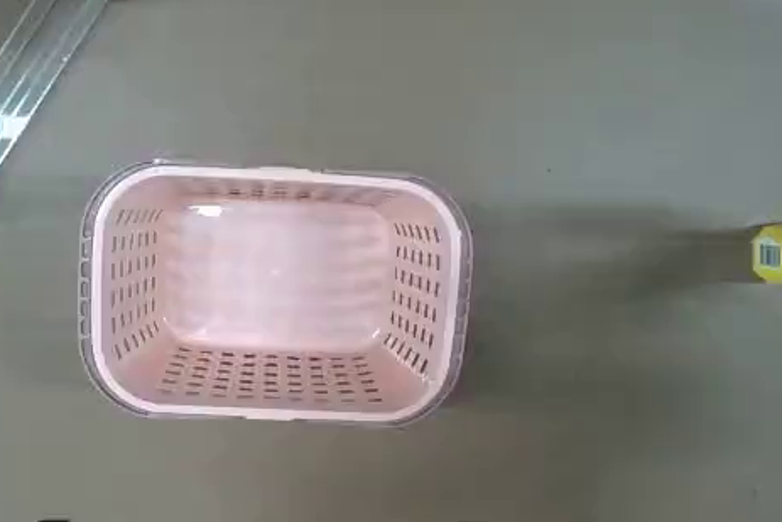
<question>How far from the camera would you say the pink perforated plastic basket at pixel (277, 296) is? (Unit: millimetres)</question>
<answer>677 millimetres</answer>
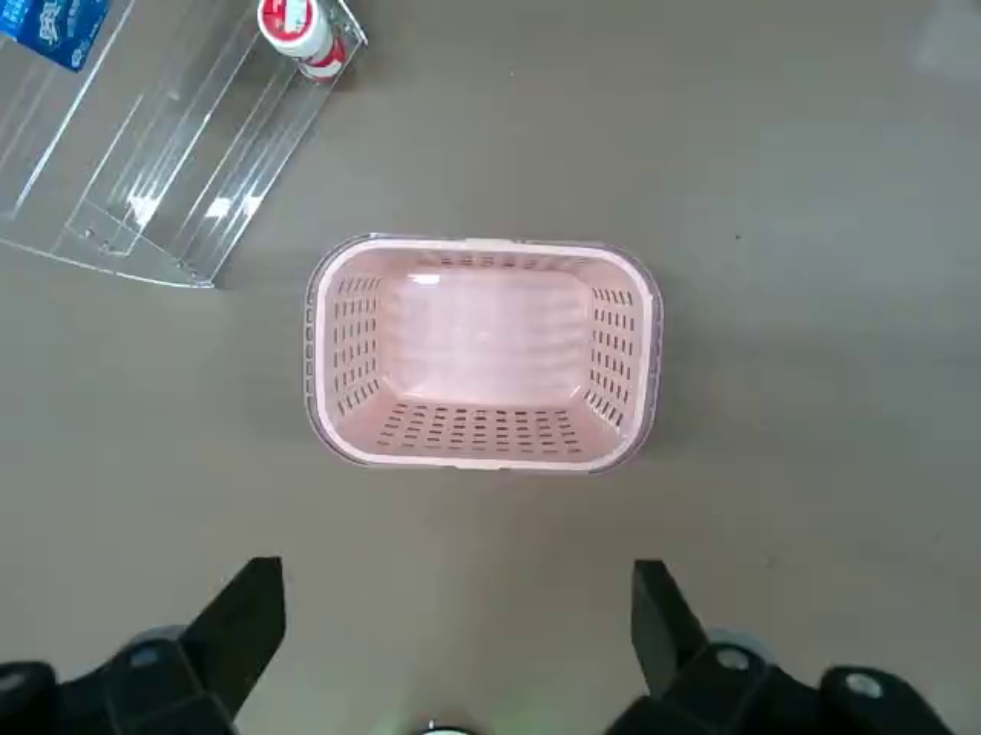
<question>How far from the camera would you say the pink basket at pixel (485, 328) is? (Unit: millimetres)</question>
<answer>669 millimetres</answer>
